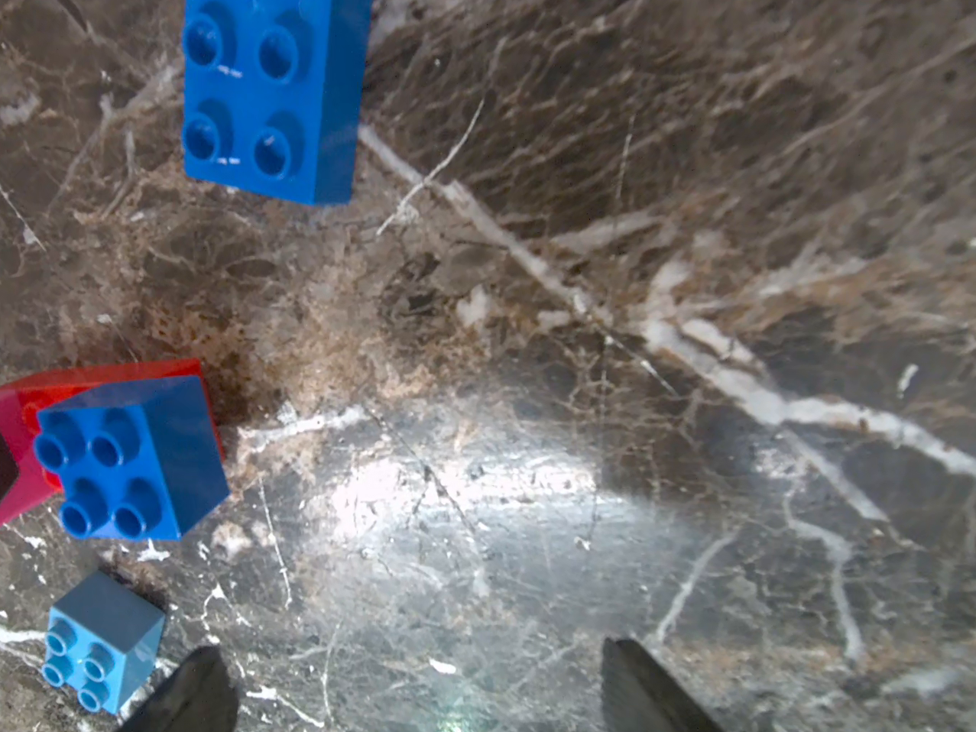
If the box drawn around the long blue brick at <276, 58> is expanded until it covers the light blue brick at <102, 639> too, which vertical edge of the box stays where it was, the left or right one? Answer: Right.
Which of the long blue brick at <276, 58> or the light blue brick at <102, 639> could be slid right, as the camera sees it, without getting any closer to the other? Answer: The long blue brick.
